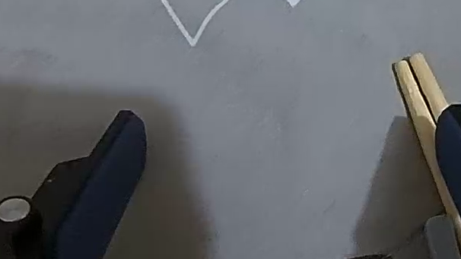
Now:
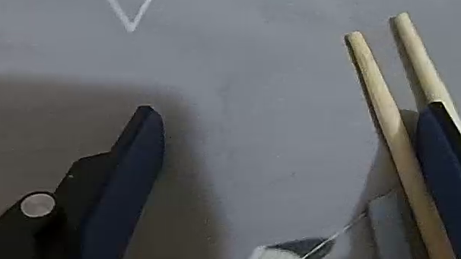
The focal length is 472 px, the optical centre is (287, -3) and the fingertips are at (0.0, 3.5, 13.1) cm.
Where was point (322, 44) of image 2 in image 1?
[371, 69]
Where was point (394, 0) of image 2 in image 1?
[438, 30]
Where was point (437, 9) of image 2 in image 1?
out of view
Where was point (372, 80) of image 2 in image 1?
[415, 106]
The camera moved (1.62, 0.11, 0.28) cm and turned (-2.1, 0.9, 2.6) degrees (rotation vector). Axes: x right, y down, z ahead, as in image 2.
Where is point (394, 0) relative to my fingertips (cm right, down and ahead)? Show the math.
Match in image 1: (438, 30)
Lens distortion: too large to triangulate
Estimated depth ~ 14.7 cm
Right of the camera = (x - centre x) * depth / focal length = (394 - 287) * 14.7 / 472 = 3.3 cm
Down from the camera = (y - centre y) * depth / focal length = (0 - (-3)) * 14.7 / 472 = 0.1 cm
Offset = (right, down, depth) - fingertips = (3.3, 0.1, 14.7) - (0.0, 3.5, 13.1) = (3.3, -3.4, 1.6) cm
Would the fingertips close on that exact spot? no
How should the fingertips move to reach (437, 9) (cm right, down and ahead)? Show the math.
Match in image 1: out of view, so can't triangulate
Estimated depth ~ 14.5 cm
Right of the camera ~ 4.8 cm
Down from the camera ~ 0.4 cm
Offset = (right, down, depth) - fingertips = (4.8, 0.4, 14.5) - (0.0, 3.5, 13.1) = (4.8, -3.1, 1.4) cm
Would the fingertips close on that exact spot? no
